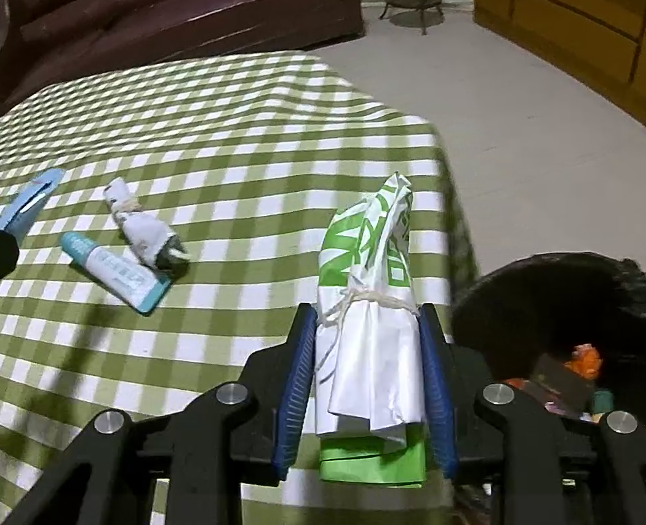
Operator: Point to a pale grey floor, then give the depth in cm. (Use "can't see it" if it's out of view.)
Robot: <601, 158>, 100.2 centimeters
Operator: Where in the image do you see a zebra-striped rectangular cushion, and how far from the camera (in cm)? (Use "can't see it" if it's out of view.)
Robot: can't see it
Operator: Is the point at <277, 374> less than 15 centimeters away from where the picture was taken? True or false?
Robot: True
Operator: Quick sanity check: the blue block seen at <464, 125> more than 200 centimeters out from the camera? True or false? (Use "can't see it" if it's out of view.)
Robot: can't see it
